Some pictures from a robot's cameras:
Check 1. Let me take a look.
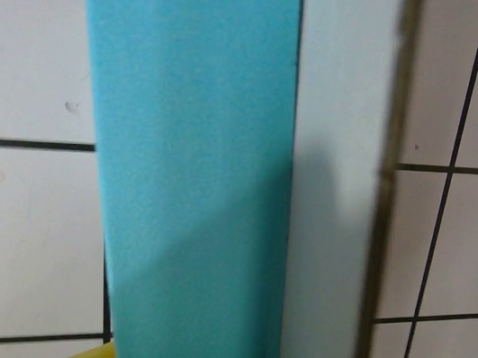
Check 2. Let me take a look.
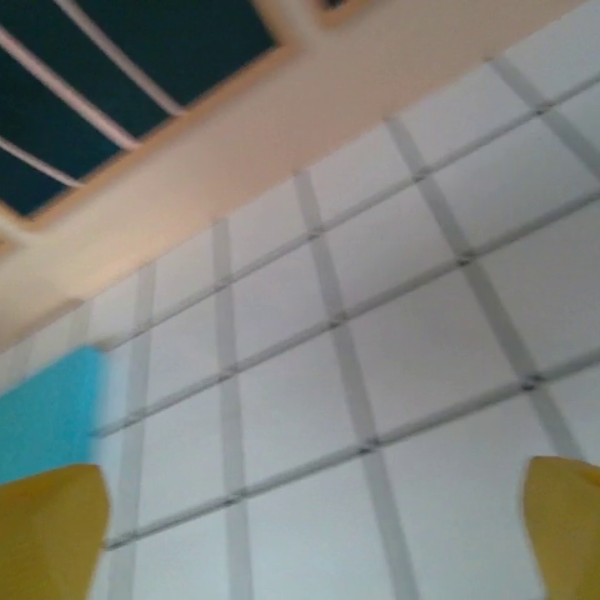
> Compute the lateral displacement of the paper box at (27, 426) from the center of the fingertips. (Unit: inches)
Left by 10.0 inches
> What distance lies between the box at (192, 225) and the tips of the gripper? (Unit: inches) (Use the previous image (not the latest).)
2.1 inches
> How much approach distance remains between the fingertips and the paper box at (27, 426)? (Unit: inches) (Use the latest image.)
11.3 inches
